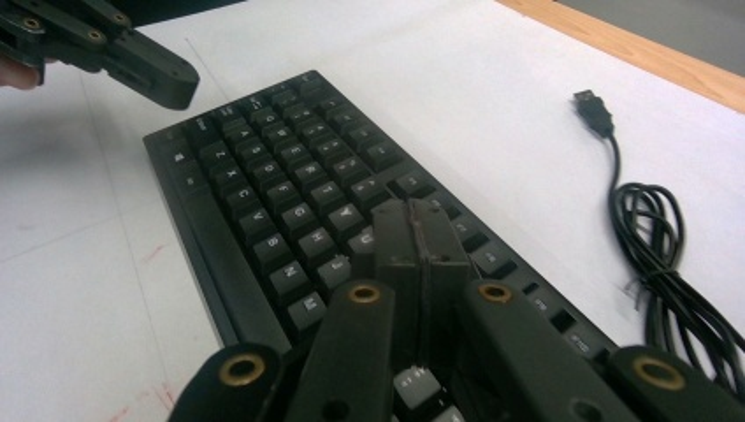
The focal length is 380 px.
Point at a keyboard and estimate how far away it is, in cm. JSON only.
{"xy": [280, 167], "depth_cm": 21.2}
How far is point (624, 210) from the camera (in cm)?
20.6
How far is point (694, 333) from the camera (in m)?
0.154
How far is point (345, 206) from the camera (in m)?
0.191
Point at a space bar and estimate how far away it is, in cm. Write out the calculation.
Pixel: (255, 320)
Opposite edges: (215, 285), (248, 268)
Size in pixels = sqrt((248 - 215)^2 + (285 - 268)^2) = 37 px
Physical size ≈ 1.6 cm
Depth = focal length * physical size / size in pixels = 380 * 1.6 / 37 = 16.4 cm
